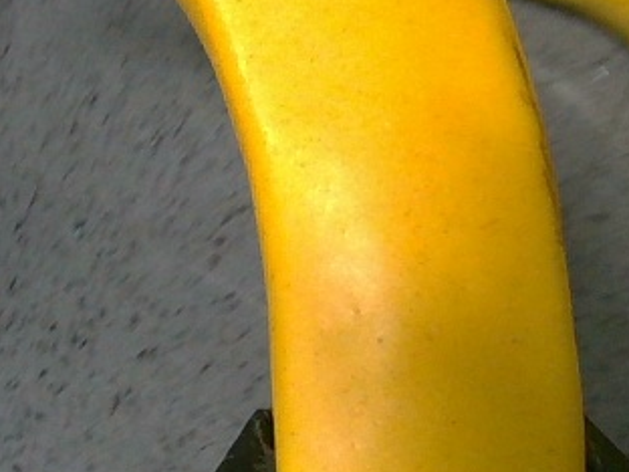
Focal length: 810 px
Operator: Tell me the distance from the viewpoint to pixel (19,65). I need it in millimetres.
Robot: 226 mm
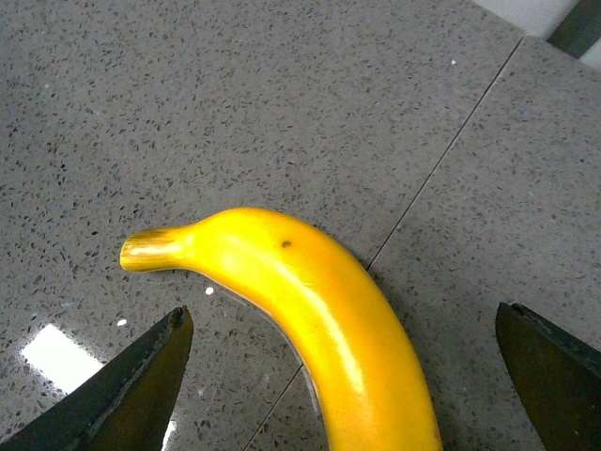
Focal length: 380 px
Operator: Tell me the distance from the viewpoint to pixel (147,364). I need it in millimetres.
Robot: 75 mm
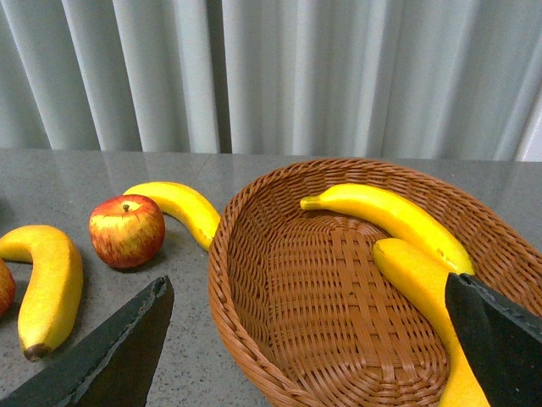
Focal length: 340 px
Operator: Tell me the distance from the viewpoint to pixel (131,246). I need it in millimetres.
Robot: 327 mm
